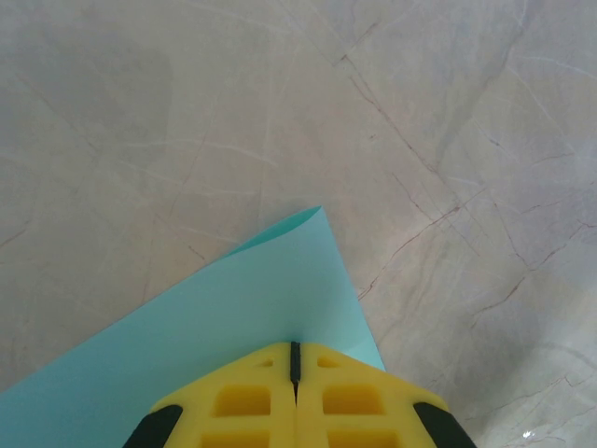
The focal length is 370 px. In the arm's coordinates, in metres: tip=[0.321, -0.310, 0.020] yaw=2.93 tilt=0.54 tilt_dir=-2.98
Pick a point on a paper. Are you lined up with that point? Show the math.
Paper: pixel (281, 288)
Spot straight below the gripper: (292, 359)
Error right in the picture ≈ -0.004 m
Error up in the picture ≈ 0.022 m
Picture right, in the arm's axes = (cos(yaw), sin(yaw)) = (cos(2.93), sin(2.93)) = (-0.978, 0.210)
Picture up, in the arm's axes = (-sin(yaw), cos(yaw)) = (-0.210, -0.978)
Move = error right × picture right + error up × picture up = -0.004 × (-0.978, 0.210) + 0.022 × (-0.210, -0.978) = (-0.001, -0.022) m
Target = tip + move = (0.321, -0.310) + (-0.001, -0.022) = (0.320, -0.332) m
Length of the move = √((-0.001)² + (-0.022)²) = 0.022 m
Lined up (within 0.02 m)? 0.022 ≥ 0.02, so no
